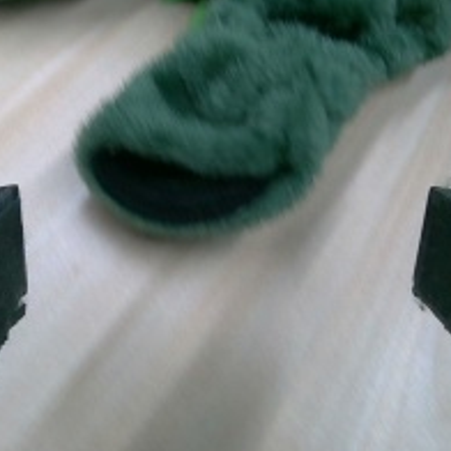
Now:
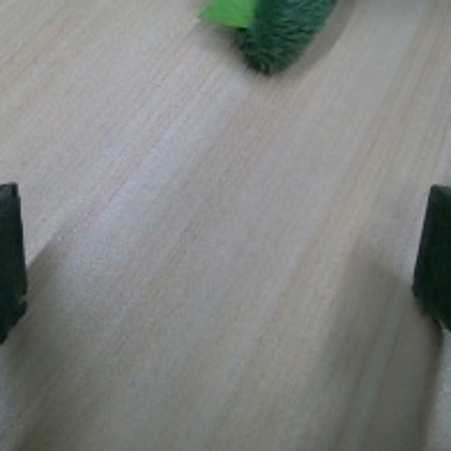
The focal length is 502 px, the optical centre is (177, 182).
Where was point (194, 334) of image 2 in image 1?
[206, 428]
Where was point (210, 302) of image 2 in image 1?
[220, 401]
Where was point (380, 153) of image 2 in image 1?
[361, 283]
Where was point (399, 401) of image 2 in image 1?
out of view
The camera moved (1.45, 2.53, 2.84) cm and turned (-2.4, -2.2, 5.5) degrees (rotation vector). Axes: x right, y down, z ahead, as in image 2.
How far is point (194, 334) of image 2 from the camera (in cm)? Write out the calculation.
Match in image 1: (206, 428)
Lens distortion: small
Without the rotation = (206, 428) rotated by (2.4, 2.2, -5.5) degrees = (247, 399)
Disparity in y = 399 − 334 = 65 px
Pixels from centre = 399 − 182 = 217 px
Depth = (focal length × move down − pixels from centre × move ahead) / disparity = (502 × 2.53 − 217 × 2.84) / 65 = (1270.06 − 616.28) / 65 = 653.78 / 65 = 10.1 cm
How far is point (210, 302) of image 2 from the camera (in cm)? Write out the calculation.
Match in image 1: (220, 401)
Lens distortion: small
Without the rotation = (220, 401) rotated by (2.4, 2.2, -5.5) degrees = (258, 371)
Disparity in y = 371 − 302 = 69 px
Pixels from centre = 371 − 182 = 189 px
Depth = (focal length × move down − pixels from centre × move ahead) / disparity = (502 × 2.53 − 189 × 2.84) / 69 = (1270.06 − 536.76) / 69 = 733.3 / 69 = 10.6 cm
